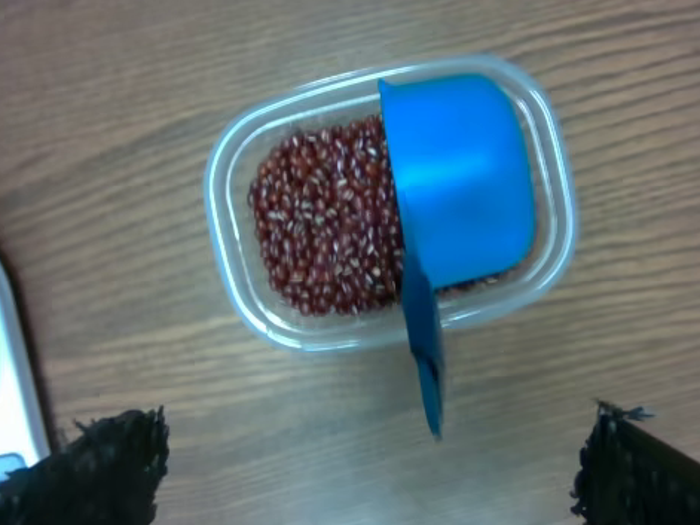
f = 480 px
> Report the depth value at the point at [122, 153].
29.2 cm.
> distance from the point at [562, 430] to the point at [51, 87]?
Around 36.5 cm.
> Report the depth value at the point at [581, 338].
Depth: 27.7 cm.
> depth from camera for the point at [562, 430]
Estimated at 28.0 cm.
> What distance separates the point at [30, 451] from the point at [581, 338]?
Looks like 32.6 cm.
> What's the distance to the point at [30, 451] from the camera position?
The depth is 28.7 cm.
